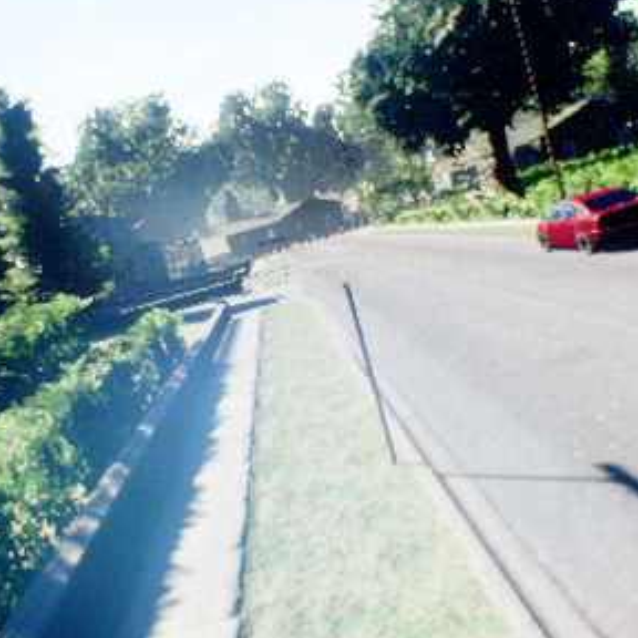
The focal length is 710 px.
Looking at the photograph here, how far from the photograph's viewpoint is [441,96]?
51.3 m

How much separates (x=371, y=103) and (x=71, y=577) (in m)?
50.3

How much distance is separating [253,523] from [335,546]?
129 centimetres

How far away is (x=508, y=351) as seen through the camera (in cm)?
1295

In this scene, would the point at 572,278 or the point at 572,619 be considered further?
the point at 572,278

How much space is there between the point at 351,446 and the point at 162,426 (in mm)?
3274

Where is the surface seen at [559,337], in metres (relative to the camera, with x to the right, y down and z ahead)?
(4.04, 0.29, 12.97)

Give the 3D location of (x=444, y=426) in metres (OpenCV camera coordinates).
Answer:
(1.60, 1.41, 9.88)

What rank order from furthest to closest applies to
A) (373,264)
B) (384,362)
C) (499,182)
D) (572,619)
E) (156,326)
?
(499,182)
(373,264)
(156,326)
(384,362)
(572,619)

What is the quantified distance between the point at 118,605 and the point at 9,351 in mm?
7542

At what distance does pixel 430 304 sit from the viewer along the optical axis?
20.0 meters

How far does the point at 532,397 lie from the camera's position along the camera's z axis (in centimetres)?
1015

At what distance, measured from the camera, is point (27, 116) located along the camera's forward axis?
1542 inches

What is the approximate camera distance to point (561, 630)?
520cm

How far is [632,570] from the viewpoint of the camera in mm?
5708

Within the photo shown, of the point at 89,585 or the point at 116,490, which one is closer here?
the point at 89,585

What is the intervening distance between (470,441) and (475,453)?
39 cm

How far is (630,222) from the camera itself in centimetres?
2046

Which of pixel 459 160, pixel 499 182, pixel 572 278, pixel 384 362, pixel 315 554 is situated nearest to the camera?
pixel 315 554

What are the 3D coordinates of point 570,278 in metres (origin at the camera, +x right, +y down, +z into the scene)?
(6.05, -1.06, 18.52)

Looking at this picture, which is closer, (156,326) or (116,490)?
(116,490)

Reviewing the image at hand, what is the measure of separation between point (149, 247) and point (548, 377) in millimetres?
56923

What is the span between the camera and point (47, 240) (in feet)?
133
